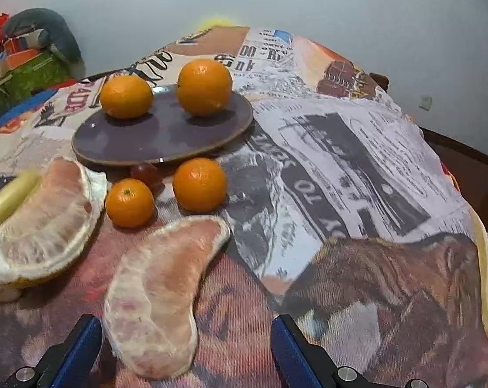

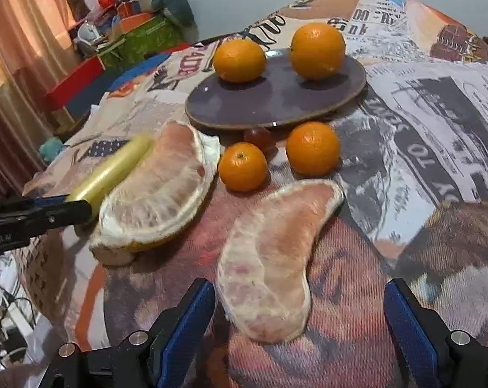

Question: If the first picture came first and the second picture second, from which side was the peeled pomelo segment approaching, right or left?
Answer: left

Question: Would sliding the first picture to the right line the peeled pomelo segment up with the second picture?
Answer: yes

